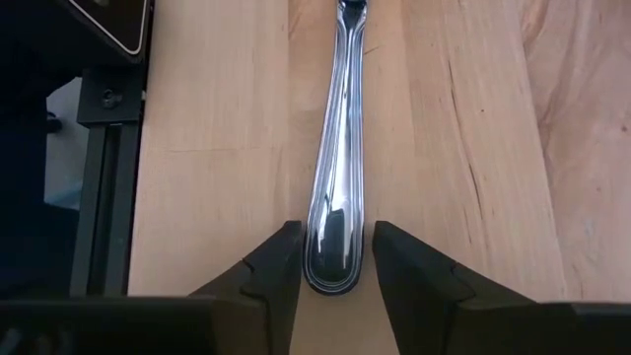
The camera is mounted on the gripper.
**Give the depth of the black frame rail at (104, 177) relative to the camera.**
About 11.8 centimetres from the camera.

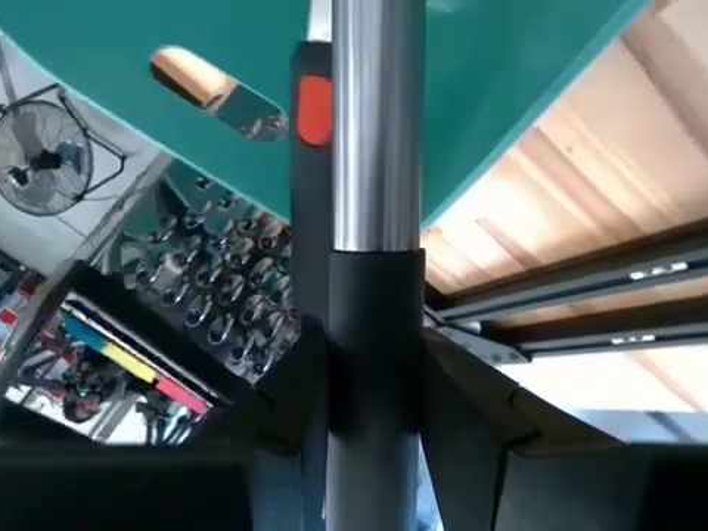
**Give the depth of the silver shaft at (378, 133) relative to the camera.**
About 8.8 centimetres from the camera.

